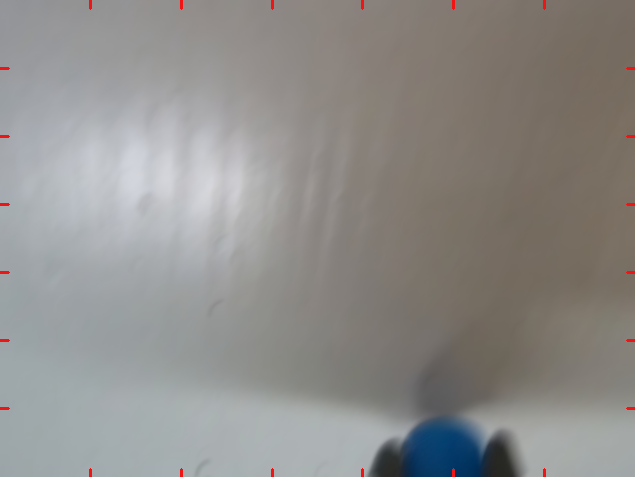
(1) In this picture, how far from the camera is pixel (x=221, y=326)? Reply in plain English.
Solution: Maybe 10.1 centimeters.
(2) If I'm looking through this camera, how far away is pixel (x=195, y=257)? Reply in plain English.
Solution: It's about 9.4 centimeters away.
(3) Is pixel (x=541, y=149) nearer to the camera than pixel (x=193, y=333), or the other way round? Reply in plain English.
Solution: Should be pixel (x=541, y=149).
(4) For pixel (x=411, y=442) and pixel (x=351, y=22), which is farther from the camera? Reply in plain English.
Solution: Pixel (x=411, y=442) is farther.
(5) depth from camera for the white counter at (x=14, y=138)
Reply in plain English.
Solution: Looks like 8.6 centimeters.
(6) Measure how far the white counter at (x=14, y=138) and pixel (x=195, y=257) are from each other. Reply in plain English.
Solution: Around 3.1 centimeters.
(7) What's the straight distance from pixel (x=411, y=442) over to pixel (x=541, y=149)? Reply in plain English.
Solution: Best guess: 5.7 centimeters.
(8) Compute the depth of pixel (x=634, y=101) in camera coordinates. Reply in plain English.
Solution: I'd estimate 7.2 centimeters.
